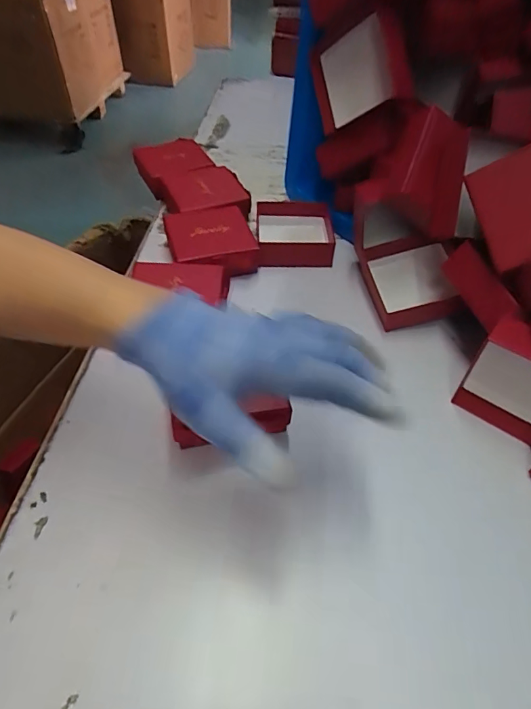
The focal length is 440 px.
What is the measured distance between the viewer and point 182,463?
1.144 ft

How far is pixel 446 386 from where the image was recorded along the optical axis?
0.389 meters

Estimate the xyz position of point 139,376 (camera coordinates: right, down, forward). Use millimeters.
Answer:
(-106, 18, 370)

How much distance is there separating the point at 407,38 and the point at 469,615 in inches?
21.32

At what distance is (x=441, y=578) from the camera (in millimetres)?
304

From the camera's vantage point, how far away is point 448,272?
403 mm

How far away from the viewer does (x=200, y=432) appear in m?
0.228

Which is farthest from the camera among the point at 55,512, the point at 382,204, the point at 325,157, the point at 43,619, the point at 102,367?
the point at 325,157

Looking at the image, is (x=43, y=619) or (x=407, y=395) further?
(x=407, y=395)

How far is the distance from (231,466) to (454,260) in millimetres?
262

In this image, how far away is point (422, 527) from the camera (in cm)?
32.3

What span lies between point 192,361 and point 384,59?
464 millimetres

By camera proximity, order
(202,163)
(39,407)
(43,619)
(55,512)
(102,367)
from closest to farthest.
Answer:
1. (43,619)
2. (55,512)
3. (102,367)
4. (202,163)
5. (39,407)

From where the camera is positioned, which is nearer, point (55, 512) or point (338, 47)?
point (55, 512)

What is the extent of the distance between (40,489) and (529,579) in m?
0.347

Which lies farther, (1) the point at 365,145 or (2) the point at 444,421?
(1) the point at 365,145

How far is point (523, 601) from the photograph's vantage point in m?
0.287

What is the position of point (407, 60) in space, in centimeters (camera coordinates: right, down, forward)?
(16.5, -34.1, 51.1)

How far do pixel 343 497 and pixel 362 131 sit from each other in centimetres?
35.1

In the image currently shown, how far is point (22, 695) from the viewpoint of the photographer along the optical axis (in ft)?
0.845

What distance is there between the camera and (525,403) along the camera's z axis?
0.414 meters

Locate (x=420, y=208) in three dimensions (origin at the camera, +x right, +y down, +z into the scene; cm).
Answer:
(14.8, -13.9, 41.9)

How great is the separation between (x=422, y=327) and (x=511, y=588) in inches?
9.24
